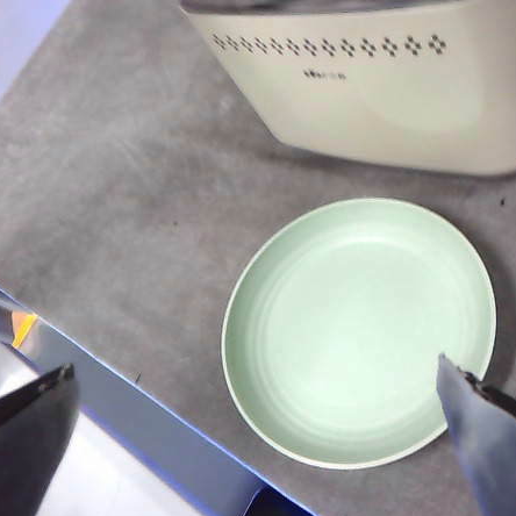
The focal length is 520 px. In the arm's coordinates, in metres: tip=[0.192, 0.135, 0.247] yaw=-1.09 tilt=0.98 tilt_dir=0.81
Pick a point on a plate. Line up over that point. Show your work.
Plate: pixel (266, 260)
Spot straight below the gripper: (430, 501)
Gap right in the image ≈ -0.098 m
Gap up in the image ≈ 0.183 m
Image right, in the arm's axes = (cos(yaw), sin(yaw)) = (cos(-1.09), sin(-1.09)) = (0.462, -0.887)
Image up, in the arm's axes = (-sin(yaw), cos(yaw)) = (0.887, 0.462)
Move = gap right × image right + gap up × image up = -0.098 × (0.462, -0.887) + 0.183 × (0.887, 0.462) = (0.117, 0.171) m
Goal = tip + move = (0.192, 0.135) + (0.117, 0.171) = (0.309, 0.306) m
Distance to move = √(0.117² + 0.171²) = 0.207 m
Lined up to begin with (within 0.02 m)? 0.207 ≥ 0.02, so no
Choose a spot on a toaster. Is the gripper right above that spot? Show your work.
Toaster: pixel (406, 81)
Spot straight below the gripper: (430, 501)
Gap right in the image ≈ 0.040 m (measured in the arm's xy plane; from this camera angle, the point appears left of the landing spot)
Gap up in the image ≈ 0.214 m
Image right, in the arm's axes = (cos(yaw), sin(yaw)) = (cos(-1.09), sin(-1.09)) = (0.462, -0.887)
Image up, in the arm's axes = (-sin(yaw), cos(yaw)) = (0.887, 0.462)
Move = gap right × image right + gap up × image up = 0.040 × (0.462, -0.887) + 0.214 × (0.887, 0.462) = (0.208, 0.063) m
Goal = tip + move = (0.192, 0.135) + (0.208, 0.063) = (0.400, 0.198) m
Distance to move = √(0.208² + 0.063²) = 0.217 m
Lined up (within 0.02 m)? 0.217 ≥ 0.02, so no
